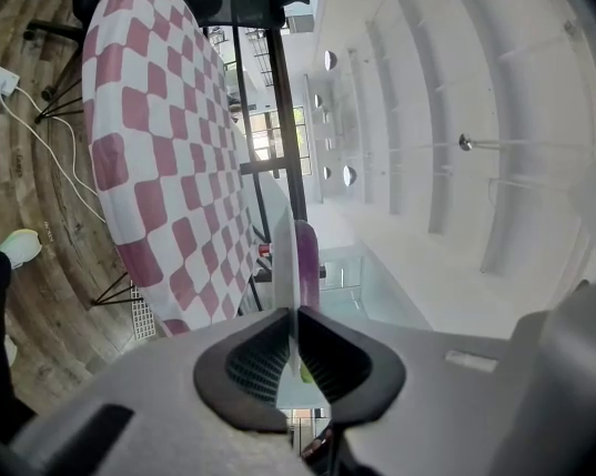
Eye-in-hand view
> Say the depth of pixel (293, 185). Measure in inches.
34.1in
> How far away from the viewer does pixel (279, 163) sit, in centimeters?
81.9cm
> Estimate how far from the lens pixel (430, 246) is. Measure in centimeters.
285.0cm
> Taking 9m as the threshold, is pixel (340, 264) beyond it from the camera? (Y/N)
N
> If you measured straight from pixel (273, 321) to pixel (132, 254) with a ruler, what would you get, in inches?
11.5in
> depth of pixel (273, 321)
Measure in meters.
0.091m
